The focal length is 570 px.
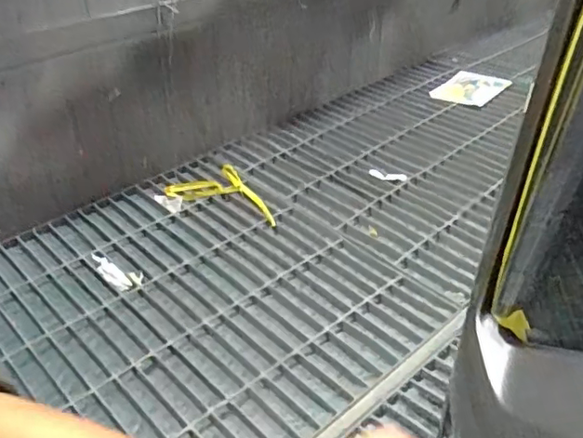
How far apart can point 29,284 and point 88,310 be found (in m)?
0.173

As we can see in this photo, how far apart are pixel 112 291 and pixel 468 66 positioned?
1697mm

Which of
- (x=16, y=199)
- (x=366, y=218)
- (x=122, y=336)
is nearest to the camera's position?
(x=122, y=336)

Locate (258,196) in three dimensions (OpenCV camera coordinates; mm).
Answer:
(-91, -62, 1591)

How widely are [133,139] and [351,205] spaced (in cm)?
62.0

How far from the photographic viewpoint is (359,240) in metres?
1.483

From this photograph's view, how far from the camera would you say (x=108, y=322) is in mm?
1209

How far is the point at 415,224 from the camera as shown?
1.531 m

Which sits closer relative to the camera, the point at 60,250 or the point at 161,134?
the point at 60,250

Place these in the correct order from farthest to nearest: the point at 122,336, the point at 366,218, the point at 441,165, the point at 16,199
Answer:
the point at 441,165 > the point at 366,218 > the point at 16,199 > the point at 122,336

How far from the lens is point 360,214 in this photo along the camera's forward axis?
1.541m

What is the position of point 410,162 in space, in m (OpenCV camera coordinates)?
(0.359, -0.172, 1.747)

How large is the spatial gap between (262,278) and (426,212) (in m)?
0.501

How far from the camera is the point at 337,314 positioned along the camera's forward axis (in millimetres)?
1269

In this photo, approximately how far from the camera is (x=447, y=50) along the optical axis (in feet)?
8.535

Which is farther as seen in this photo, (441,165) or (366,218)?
(441,165)

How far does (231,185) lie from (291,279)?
1.278 ft

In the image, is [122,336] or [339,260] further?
[339,260]

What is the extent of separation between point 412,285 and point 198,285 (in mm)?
497

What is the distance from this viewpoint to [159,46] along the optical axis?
1.463 m

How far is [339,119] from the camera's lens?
6.203 ft

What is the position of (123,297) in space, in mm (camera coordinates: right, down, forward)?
(-377, 175, 1270)

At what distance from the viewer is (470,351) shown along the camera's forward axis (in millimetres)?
456
